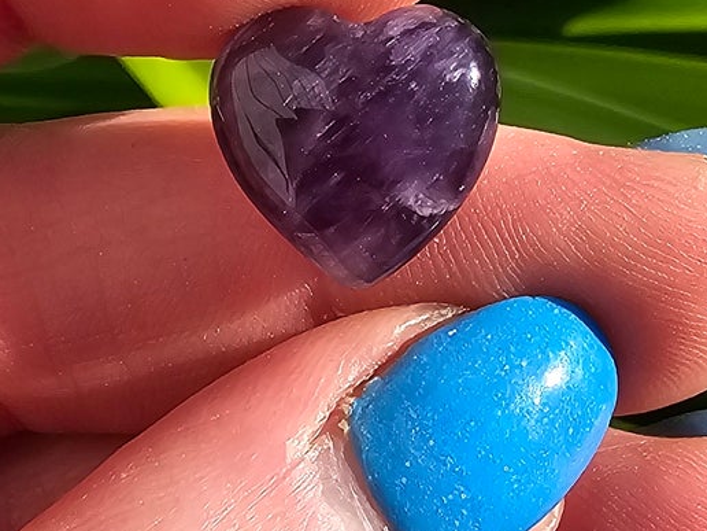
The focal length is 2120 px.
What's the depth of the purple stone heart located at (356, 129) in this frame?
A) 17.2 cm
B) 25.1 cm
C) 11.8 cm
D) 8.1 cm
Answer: C
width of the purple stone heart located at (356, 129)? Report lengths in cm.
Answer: 1.6 cm
